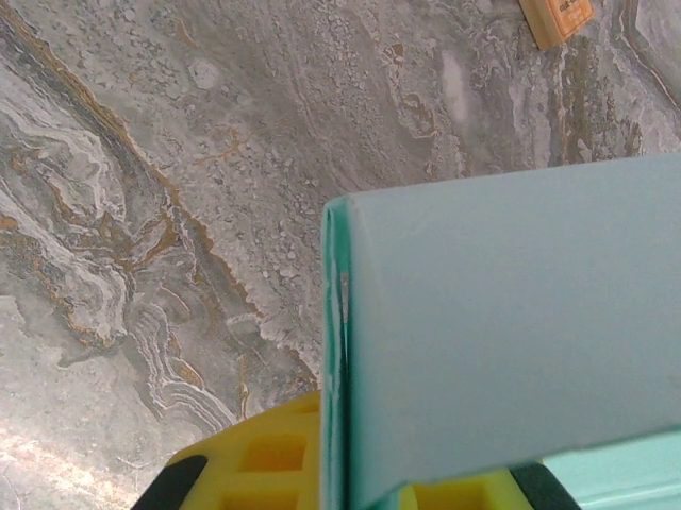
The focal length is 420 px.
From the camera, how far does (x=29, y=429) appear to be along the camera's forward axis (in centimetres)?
14.4

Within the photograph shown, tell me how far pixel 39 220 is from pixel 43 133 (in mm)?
29

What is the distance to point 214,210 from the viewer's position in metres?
0.16

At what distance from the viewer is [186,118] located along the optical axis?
15.4 centimetres

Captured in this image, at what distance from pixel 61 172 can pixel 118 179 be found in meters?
0.02

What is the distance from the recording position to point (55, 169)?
140 mm

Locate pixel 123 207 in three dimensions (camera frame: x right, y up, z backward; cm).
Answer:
(-8.0, 1.7, -14.9)

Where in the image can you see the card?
(500, 340)

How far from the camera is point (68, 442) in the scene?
0.490 feet

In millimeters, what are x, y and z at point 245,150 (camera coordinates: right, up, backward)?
(-39, 41, -164)

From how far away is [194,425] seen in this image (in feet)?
0.55

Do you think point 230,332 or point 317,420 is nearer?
point 317,420

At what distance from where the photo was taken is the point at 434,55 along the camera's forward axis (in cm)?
19.3

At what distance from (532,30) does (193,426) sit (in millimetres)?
247

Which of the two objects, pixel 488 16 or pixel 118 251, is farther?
pixel 488 16

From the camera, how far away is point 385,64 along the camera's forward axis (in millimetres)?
184

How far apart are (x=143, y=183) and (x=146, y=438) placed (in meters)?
0.10

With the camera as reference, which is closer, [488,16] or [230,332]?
[230,332]
